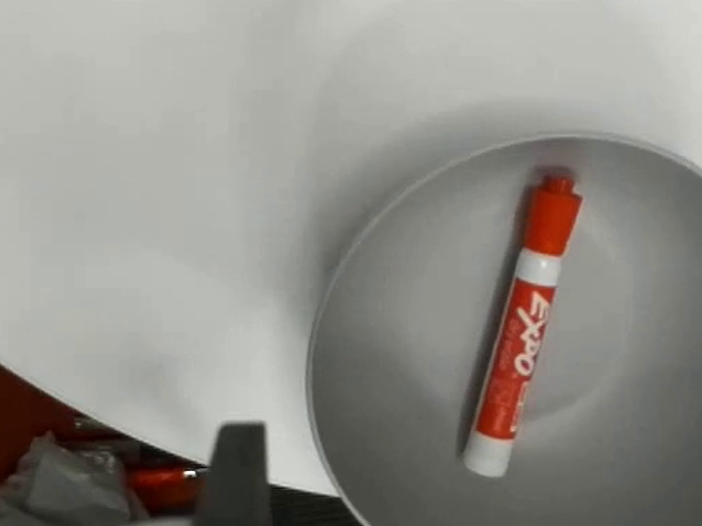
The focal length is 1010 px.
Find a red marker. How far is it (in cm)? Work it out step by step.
Location: (555, 203)
Edge pixels: (479, 474), (562, 176)
Size in pixels = sqrt((562 - 479)^2 + (474 - 176)^2) = 309 px
Real size ≈ 12.2 cm
Distance = focal length * real size / size in pixels = 1010 * 12.2 / 309 = 39.9 cm
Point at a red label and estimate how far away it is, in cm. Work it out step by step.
Location: (532, 299)
Edge pixels: (491, 437), (535, 285)
Size in pixels = sqrt((535 - 491)^2 + (437 - 285)^2) = 158 px
Real size ≈ 6.3 cm
Distance = focal length * real size / size in pixels = 1010 * 6.3 / 158 = 40.3 cm
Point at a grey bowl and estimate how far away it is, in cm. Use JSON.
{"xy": [653, 413], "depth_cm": 40.3}
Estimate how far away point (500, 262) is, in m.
0.402
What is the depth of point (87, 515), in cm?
105.8
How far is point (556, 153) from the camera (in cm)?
35.5
